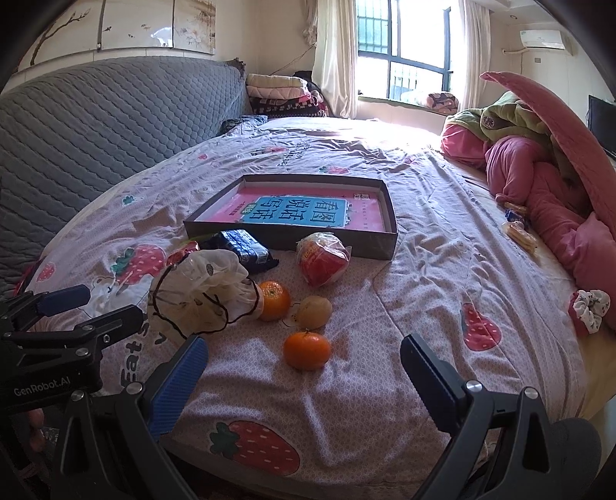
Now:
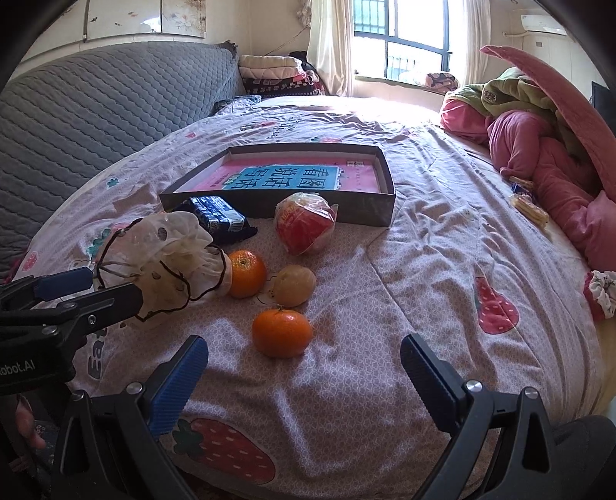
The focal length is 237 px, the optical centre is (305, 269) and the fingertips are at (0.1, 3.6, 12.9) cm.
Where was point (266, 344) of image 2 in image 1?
[296, 359]
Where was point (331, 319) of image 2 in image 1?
[345, 339]
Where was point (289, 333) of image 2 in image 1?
[314, 350]
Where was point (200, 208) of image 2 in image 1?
[231, 242]
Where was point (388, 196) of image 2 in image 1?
[391, 235]
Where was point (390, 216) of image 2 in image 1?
[393, 251]
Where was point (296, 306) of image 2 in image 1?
[316, 328]
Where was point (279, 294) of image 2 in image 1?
[302, 318]
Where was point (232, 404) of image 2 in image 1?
[267, 408]
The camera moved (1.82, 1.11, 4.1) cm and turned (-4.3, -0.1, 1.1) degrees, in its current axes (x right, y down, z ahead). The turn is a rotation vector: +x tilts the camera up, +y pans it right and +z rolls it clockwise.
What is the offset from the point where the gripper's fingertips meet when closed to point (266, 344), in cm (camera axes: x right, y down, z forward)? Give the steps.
In image 1: (296, 359)
Lens distortion: small
With the camera's turn undone = (296, 359) rotated by (4.3, 0.1, -1.1) degrees = (298, 339)
Disparity in x = 298 - 266 = 32 px
Pixels from centre = 298 - 305 = -7 px
Depth = (focal length · move right - pixels from centre · move ahead) / disparity = (237 · 1.82 - (-7) · 4.1) / 32 = (431.34 - (-28.7)) / 32 = 460.04 / 32 = 14.4 cm
Right of the camera ≈ -2.5 cm
Down from the camera ≈ 4.8 cm
Offset = (right, down, depth) - fingertips = (-2.5, 4.8, 14.4) - (0.1, 3.6, 12.9) = (-2.6, 1.2, 1.5) cm
Would the fingertips close on that exact spot? maybe
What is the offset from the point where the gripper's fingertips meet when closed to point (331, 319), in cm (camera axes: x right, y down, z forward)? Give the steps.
In image 1: (345, 339)
Lens distortion: small
With the camera's turn undone = (345, 339) rotated by (4.3, 0.1, -1.1) degrees = (346, 319)
Disparity in x = 346 - 331 = 15 px
Pixels from centre = 346 - 305 = 41 px
Depth = (focal length · move right - pixels from centre · move ahead) / disparity = (237 · 1.82 - 41 · 4.1) / 15 = (431.34 - 168.1) / 15 = 263.24 / 15 = 17.5 cm
Right of the camera = (x - centre x) · depth / focal length = (331 - 305) · 17.5 / 237 = 1.9 cm
Down from the camera = (y - centre y) · depth / focal length = (319 - 269) · 17.5 / 237 = 3.7 cm
Offset = (right, down, depth) - fingertips = (1.9, 3.7, 17.5) - (0.1, 3.6, 12.9) = (1.8, 0.1, 4.6) cm
Would the fingertips close on that exact spot? no
